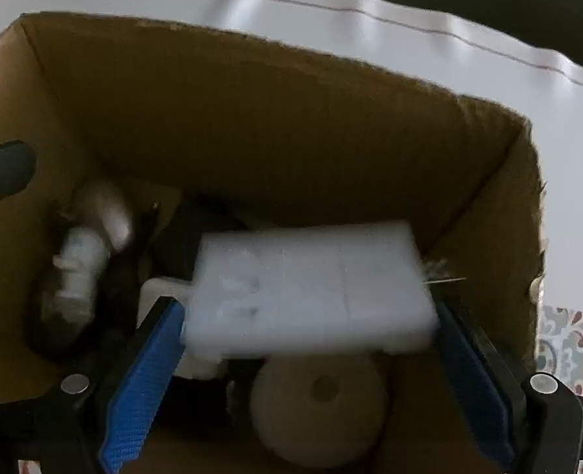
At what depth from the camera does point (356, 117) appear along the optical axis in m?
0.144

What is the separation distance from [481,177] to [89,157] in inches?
9.36

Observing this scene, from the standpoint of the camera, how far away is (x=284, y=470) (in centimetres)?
18.1

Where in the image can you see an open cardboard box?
(237,110)

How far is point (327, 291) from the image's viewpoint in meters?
0.115

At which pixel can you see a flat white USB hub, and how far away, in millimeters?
[310,289], 116 millimeters

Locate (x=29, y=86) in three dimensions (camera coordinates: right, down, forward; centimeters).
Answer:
(-14.1, -7.5, 17.0)

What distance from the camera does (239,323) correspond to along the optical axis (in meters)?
0.113

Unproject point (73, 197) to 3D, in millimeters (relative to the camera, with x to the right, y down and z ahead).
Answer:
(-143, -23, 237)

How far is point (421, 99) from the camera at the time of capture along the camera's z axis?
0.126 metres

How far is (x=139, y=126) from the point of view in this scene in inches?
7.88

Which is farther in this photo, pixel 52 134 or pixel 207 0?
pixel 207 0

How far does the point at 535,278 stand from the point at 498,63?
1.117 feet

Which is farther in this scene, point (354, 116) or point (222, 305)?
point (354, 116)

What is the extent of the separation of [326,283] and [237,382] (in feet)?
0.415

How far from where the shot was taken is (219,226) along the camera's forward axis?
0.233m

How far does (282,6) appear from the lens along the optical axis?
0.365 meters

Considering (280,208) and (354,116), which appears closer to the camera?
(354,116)
